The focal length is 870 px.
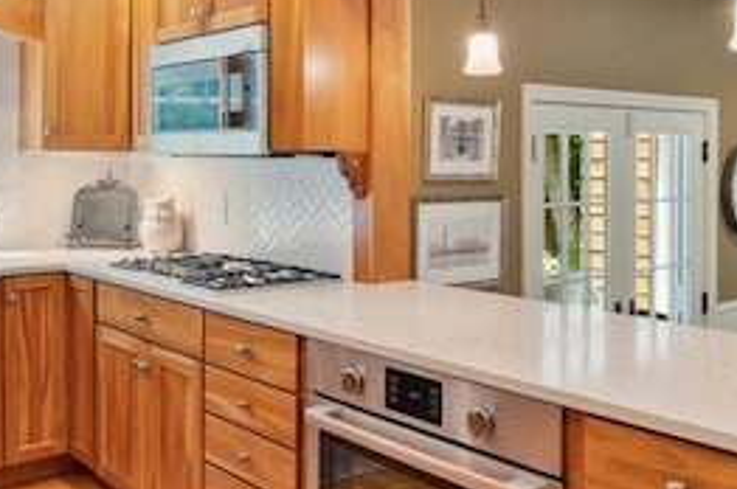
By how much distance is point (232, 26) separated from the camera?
3042 millimetres

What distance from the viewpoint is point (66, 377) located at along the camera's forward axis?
3.61m

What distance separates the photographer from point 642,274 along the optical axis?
14.8 ft

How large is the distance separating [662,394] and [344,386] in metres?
0.84

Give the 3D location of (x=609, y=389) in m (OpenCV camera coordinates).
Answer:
(0.47, 0.28, 1.93)

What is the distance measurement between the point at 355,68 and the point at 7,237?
2.03 meters

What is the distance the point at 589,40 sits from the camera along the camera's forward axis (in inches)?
165

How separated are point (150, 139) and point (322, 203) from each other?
0.78 metres

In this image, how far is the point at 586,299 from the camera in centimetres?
419

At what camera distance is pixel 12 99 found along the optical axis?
3973mm

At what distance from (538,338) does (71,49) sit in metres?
2.45

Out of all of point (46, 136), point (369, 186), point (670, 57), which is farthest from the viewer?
point (670, 57)

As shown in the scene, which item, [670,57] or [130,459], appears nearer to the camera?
[130,459]

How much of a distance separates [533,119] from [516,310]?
1.39 meters

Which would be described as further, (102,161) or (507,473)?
(102,161)

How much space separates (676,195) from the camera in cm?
474

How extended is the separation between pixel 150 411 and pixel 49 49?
1691 millimetres

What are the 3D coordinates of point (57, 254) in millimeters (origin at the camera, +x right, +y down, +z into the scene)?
(-1447, 46, 3905)

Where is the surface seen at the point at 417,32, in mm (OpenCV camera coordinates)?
(181, -830, 3381)

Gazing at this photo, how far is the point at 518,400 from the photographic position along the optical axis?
79.7 inches

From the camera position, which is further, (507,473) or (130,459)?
(130,459)

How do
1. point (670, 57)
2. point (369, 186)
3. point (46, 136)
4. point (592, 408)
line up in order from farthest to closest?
point (670, 57), point (46, 136), point (369, 186), point (592, 408)

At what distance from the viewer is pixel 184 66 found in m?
3.27
